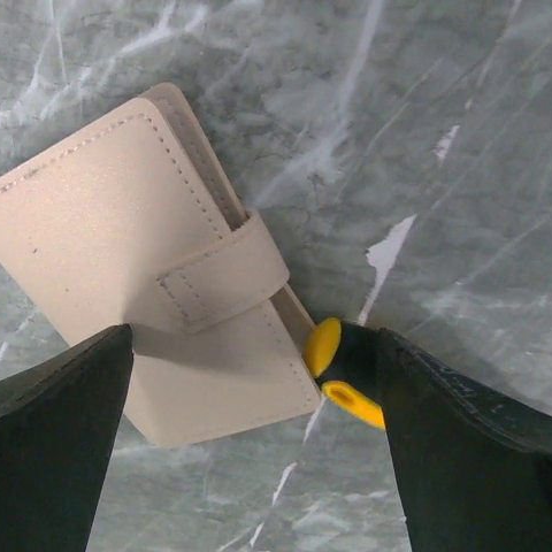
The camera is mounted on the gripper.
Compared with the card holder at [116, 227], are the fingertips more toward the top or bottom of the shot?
Bottom.
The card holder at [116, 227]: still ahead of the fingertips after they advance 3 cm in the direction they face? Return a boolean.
False
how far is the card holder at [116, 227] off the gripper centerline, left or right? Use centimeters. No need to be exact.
Left by 4 cm.
